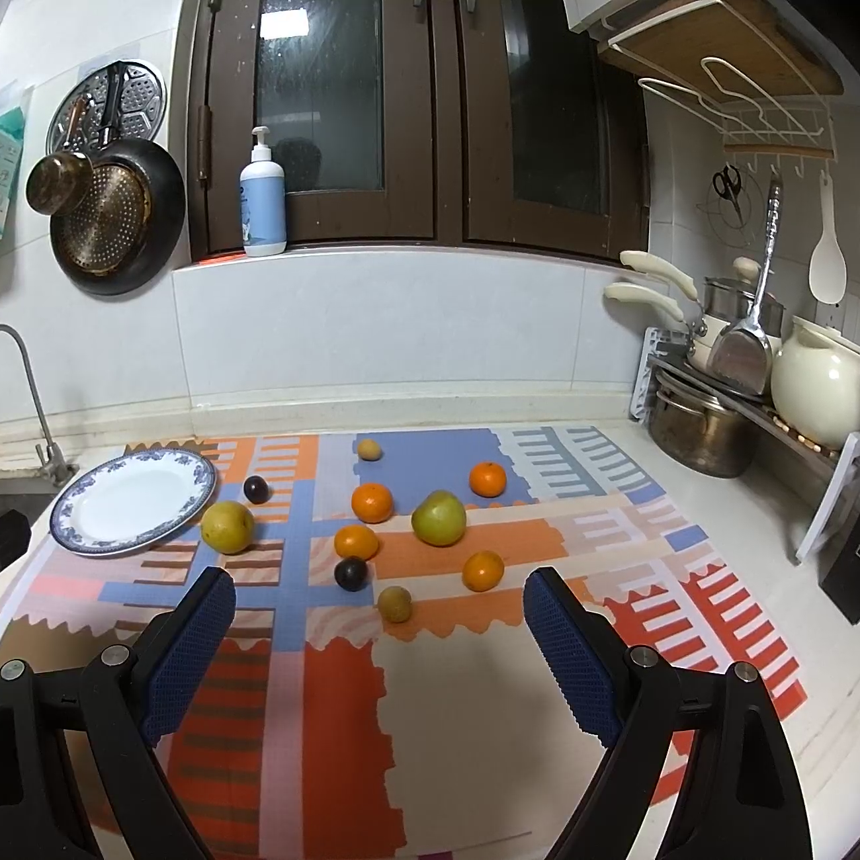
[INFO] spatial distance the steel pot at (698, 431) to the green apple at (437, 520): 0.43 m
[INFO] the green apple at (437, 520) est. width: 0.05 m
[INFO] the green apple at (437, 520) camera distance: 0.35 m
